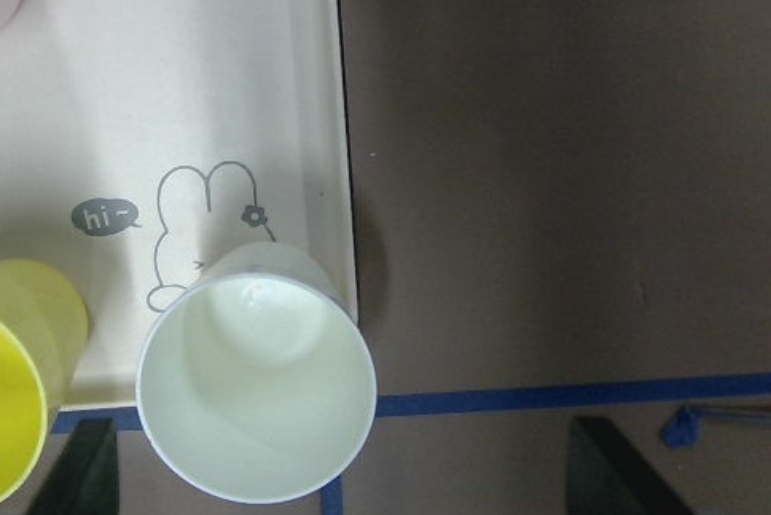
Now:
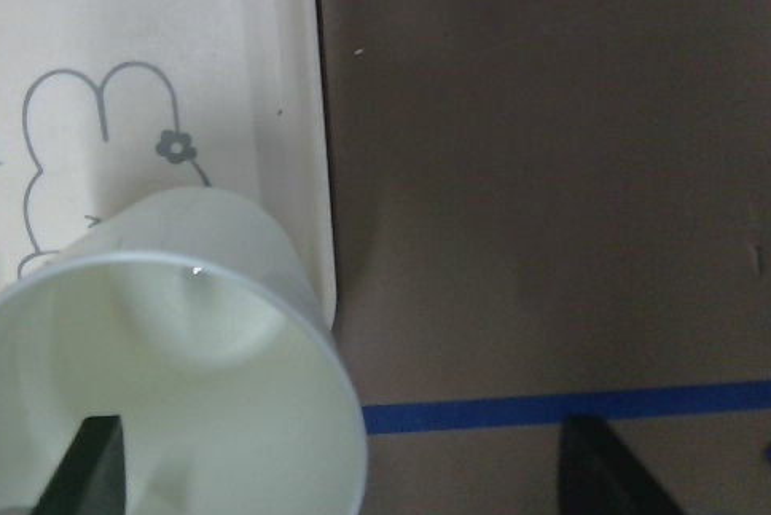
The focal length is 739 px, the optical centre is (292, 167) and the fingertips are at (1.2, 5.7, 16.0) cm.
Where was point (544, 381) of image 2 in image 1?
[502, 379]
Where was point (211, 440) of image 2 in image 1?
[283, 407]
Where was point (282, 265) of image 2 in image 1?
[326, 286]
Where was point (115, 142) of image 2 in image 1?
[215, 212]
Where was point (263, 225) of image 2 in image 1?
[312, 265]
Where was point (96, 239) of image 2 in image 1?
[213, 272]
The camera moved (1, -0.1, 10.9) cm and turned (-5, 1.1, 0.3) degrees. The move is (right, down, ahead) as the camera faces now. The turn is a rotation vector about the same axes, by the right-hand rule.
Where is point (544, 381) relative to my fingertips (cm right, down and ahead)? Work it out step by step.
In image 1: (502, 379)
Lens distortion: small
Corrected for the turn = (502, 379) rotated by (5, -1.1, -0.3) degrees = (483, 309)
Shift in y = 309 − 381 = -72 px
Pixels from centre = 309 − 167 = 142 px
Depth = (focal length × move down − pixels from centre × move ahead) ÷ shift = (739 × (-0.1) − 142 × 10.9) ÷ (-72) = (-73.9 − 1547.8) ÷ (-72) = -1621.7 ÷ (-72) = 22.5 cm
Right of the camera = (x − centre x) × depth ÷ focal length = (544 − 292) × 22.5 ÷ 739 = 7.7 cm
Down from the camera = (y − centre y) × depth ÷ focal length = (381 − 167) × 22.5 ÷ 739 = 6.5 cm
From the fingertips = (right, down, depth) − fingertips = (7.7, 6.5, 22.5) − (1.2, 5.7, 16.0) = (6.5, 0.8, 6.5) cm
Would closing now pinch that exact spot? no
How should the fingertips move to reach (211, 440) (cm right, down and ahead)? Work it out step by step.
In image 1: (283, 407)
Lens distortion: small
Corrected for the turn = (283, 407) rotated by (5, -1.1, -0.3) degrees = (270, 338)
Shift in y = 338 − 440 = -102 px
Pixels from centre = 338 − 167 = 171 px
Depth = (focal length × move down − pixels from centre × move ahead) ÷ shift = (739 × (-0.1) − 171 × 10.9) ÷ (-102) = (-73.9 − 1863.9) ÷ (-102) = -1937.8 ÷ (-102) = 19.0 cm
Right of the camera = (x − centre x) × depth ÷ focal length = (211 − 292) × 19.0 ÷ 739 = -2.1 cm
Down from the camera = (y − centre y) × depth ÷ focal length = (440 − 167) × 19.0 ÷ 739 = 7.0 cm
From the fingertips = (right, down, depth) − fingertips = (-2.1, 7.0, 19.0) − (1.2, 5.7, 16.0) = (-3.3, 1.3, 3.0) cm
Would closing now pinch that exact spot? no
